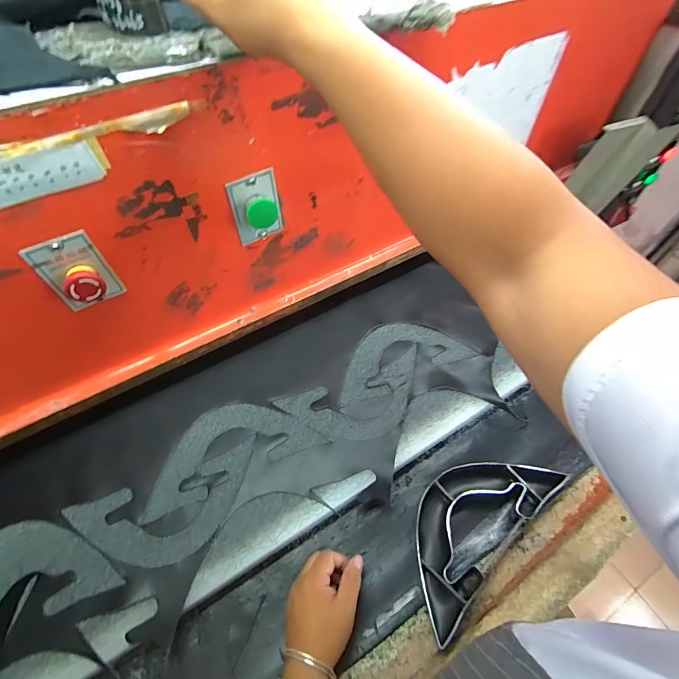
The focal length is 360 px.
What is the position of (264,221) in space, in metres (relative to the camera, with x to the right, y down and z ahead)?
(-0.093, -0.145, 0.449)

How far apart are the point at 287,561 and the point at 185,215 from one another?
17.78 inches

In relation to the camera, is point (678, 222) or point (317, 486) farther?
point (678, 222)

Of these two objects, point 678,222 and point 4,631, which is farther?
point 678,222

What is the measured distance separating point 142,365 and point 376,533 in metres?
0.408

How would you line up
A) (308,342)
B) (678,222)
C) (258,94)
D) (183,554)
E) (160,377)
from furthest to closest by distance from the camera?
1. (678,222)
2. (308,342)
3. (160,377)
4. (183,554)
5. (258,94)

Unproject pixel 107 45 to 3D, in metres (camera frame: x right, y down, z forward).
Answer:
(-0.204, -0.259, 0.320)

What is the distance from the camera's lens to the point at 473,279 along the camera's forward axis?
25.8cm

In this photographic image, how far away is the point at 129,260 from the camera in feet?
1.381

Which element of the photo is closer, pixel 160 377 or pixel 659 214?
pixel 160 377

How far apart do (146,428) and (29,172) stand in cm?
36.4

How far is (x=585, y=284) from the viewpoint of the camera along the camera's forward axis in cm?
19.4

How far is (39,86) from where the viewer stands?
12.41 inches

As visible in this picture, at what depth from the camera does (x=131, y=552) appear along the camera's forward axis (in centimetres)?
45.2

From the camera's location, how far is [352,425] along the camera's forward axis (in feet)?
1.796

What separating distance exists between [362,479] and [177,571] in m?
0.253

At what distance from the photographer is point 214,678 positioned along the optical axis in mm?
409

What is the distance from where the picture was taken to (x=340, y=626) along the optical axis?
389 mm

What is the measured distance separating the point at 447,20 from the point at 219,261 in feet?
1.211

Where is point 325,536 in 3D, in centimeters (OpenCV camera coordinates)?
(-1.9, 26.6, 49.2)

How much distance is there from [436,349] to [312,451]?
0.268 m

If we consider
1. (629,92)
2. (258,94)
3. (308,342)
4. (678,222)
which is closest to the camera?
(258,94)

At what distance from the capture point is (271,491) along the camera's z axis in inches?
19.37
